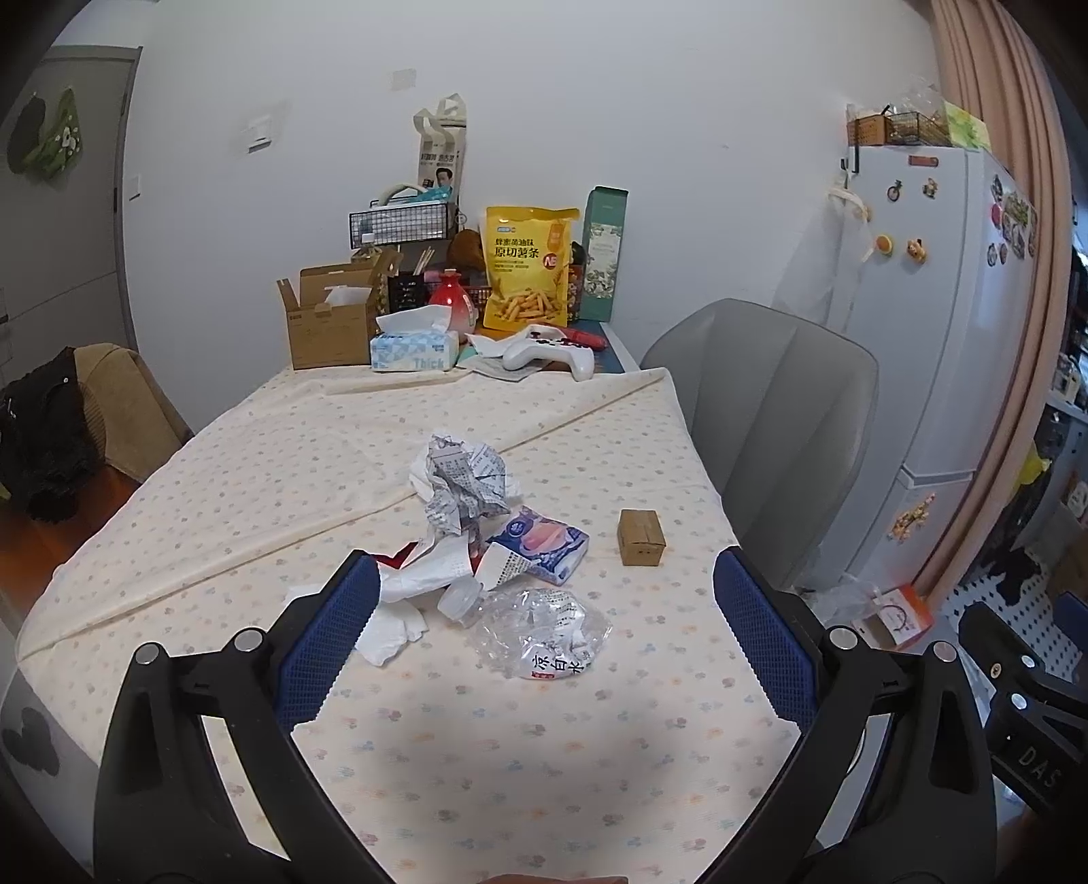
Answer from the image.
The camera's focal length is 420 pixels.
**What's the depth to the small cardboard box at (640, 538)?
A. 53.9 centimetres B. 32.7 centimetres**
B. 32.7 centimetres

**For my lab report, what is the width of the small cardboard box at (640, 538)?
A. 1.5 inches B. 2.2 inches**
A. 1.5 inches

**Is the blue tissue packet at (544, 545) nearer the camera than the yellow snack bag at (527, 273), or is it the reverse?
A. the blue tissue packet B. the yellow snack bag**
A. the blue tissue packet

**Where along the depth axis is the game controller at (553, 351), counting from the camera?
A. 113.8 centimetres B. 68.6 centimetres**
B. 68.6 centimetres

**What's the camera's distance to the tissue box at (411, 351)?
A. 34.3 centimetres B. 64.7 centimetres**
B. 64.7 centimetres

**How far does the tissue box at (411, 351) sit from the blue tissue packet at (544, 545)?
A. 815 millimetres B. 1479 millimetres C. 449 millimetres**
C. 449 millimetres

